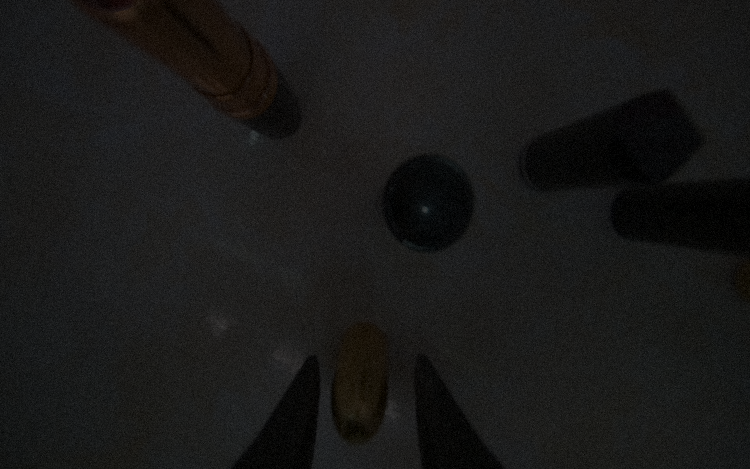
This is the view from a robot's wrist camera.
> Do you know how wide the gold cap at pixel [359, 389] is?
16 mm
